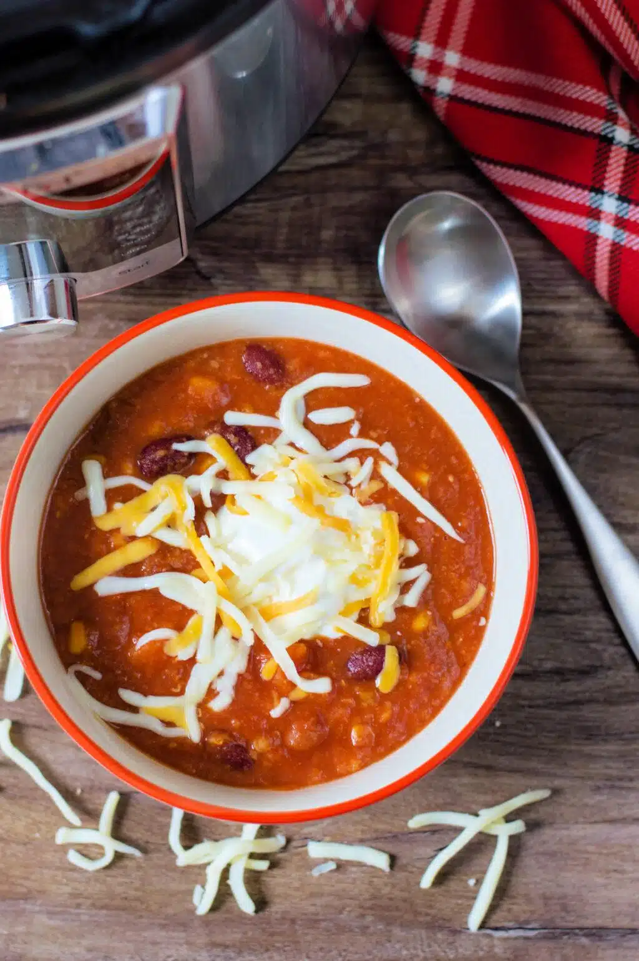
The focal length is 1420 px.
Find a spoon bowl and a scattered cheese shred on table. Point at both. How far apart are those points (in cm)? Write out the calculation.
Spoon bowl: at (455, 284), depth ≈ 40.9 cm
Scattered cheese shred on table: at (468, 833), depth ≈ 39.7 cm
Offset in the image plane ≈ 15.5 cm
Depth offset = 40.9 - 39.7 = 1.2 cm
Straight-line distance = sqrt(offset in the image plane^2 + depth offset^2) = sqrt(15.5^2 + 1.2^2) = 15.5 cm
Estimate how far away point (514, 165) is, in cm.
40.6
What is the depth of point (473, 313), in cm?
40.6
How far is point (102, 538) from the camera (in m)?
0.374
